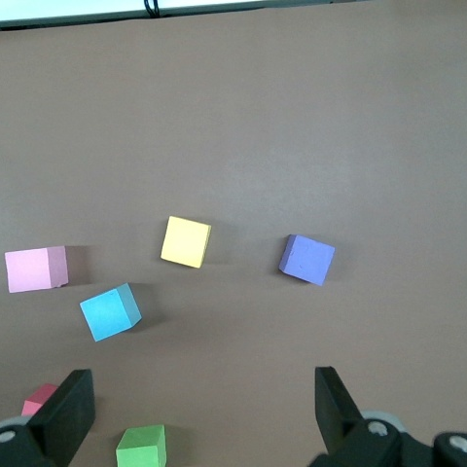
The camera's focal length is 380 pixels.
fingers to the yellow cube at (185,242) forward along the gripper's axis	37.6 centimeters
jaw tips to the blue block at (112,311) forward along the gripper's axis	36.7 centimeters
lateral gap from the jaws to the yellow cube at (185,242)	Left 4.9 centimeters
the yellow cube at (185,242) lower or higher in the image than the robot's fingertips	Higher
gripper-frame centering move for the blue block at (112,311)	Left 15.4 centimeters, down 9.3 centimeters
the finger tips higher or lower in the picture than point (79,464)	Higher
